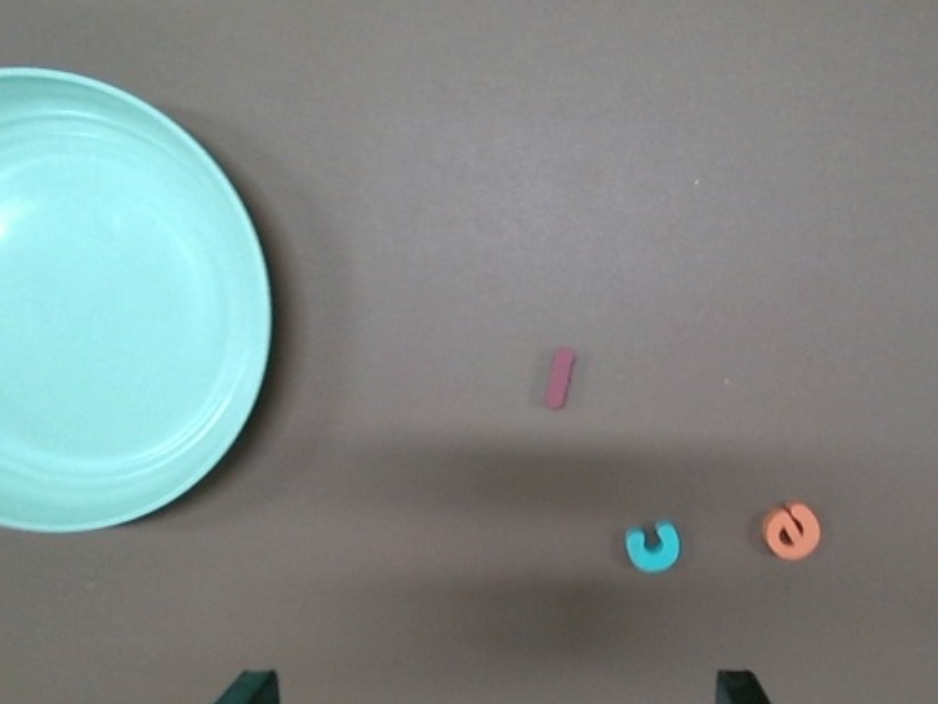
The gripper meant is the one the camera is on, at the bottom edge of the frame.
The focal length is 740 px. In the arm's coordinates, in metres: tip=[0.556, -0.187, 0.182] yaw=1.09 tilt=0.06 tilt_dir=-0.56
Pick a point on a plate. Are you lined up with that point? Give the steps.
Plate: pixel (103, 284)
Spot straight below the gripper: (526, 480)
Error right in the picture ≈ -0.191 m
Error up in the picture ≈ 0.096 m
Picture right, in the arm's axes = (cos(yaw), sin(yaw)) = (cos(1.09), sin(1.09)) = (0.462, 0.887)
Picture up, in the arm's axes = (-sin(yaw), cos(yaw)) = (-0.887, 0.462)
Move = error right × picture right + error up × picture up = -0.191 × (0.462, 0.887) + 0.096 × (-0.887, 0.462) = (-0.173, -0.125) m
Goal = tip + move = (0.556, -0.187) + (-0.173, -0.125) = (0.383, -0.312) m
Length of the move = √((-0.173)² + (-0.125)²) = 0.213 m
Lined up (within 0.02 m)? 0.213 ≥ 0.02, so no
